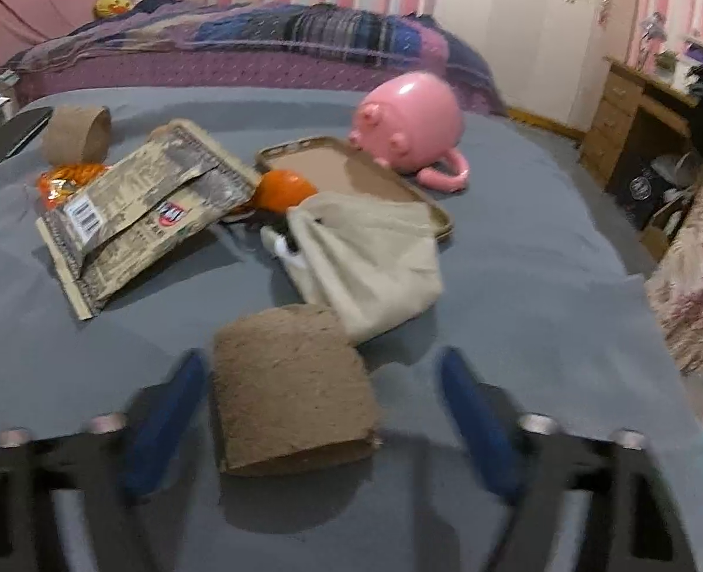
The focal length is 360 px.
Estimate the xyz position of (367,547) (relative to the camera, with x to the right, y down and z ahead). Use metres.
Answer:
(0.008, 0.090, 0.100)

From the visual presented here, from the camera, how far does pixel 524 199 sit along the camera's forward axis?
0.891 ft

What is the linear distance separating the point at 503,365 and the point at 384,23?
1275 millimetres

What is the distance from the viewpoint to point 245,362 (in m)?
0.12

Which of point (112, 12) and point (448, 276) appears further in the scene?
point (112, 12)

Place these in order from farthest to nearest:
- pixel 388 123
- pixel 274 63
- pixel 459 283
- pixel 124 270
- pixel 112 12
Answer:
pixel 112 12, pixel 274 63, pixel 388 123, pixel 459 283, pixel 124 270

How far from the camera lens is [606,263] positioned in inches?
8.74

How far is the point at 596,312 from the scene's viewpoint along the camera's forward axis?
0.19m

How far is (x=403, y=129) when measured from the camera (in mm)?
237

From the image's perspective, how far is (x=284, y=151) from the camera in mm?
276

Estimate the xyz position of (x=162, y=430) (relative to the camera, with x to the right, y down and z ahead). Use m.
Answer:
(-0.044, 0.036, 0.073)

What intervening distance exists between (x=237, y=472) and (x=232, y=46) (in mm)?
1209

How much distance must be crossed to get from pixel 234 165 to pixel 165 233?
0.06m

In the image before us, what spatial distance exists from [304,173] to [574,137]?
285.9 centimetres

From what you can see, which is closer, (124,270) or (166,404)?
(166,404)

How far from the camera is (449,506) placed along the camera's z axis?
113mm

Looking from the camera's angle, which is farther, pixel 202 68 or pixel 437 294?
pixel 202 68

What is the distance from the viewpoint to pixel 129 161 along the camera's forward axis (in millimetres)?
190

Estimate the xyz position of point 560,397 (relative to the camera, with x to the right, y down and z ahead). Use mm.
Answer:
(102, 56, 148)

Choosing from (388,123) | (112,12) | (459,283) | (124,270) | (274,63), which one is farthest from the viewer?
(112,12)

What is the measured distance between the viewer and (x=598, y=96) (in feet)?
6.48

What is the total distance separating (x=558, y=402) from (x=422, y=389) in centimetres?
7.1

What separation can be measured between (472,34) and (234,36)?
1.75 metres
